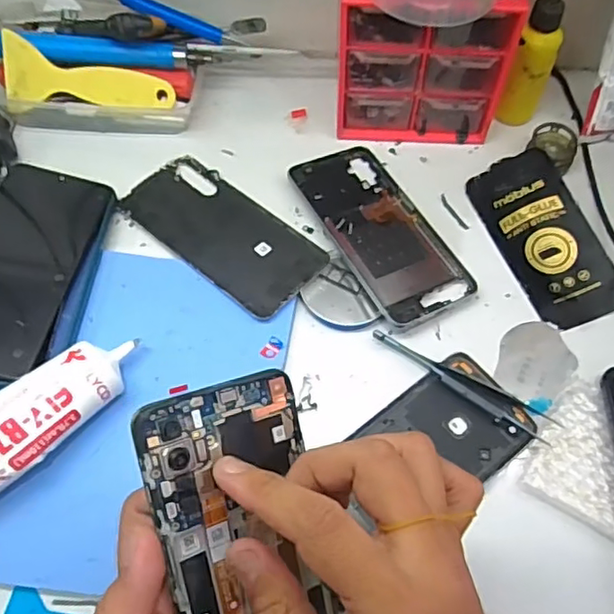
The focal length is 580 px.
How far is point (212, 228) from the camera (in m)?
0.420
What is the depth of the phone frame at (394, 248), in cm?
43.6
